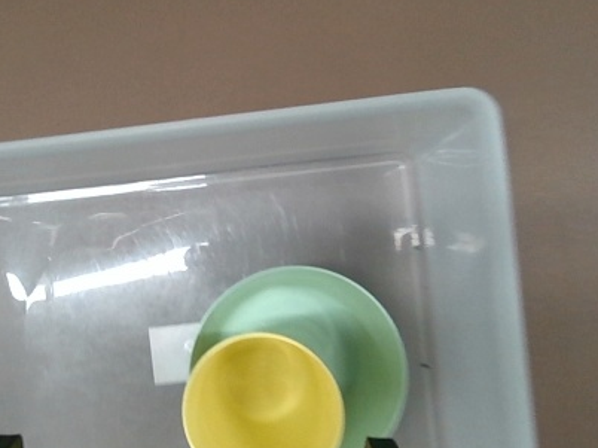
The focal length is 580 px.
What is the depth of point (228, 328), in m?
0.345
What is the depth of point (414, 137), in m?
0.322
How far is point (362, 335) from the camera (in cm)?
33.8
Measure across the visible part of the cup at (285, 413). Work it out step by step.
Actual size ~ 7.8 cm
Opposite edges: (183, 413), (344, 413)
Apparent size = 344 - 183 = 161 px
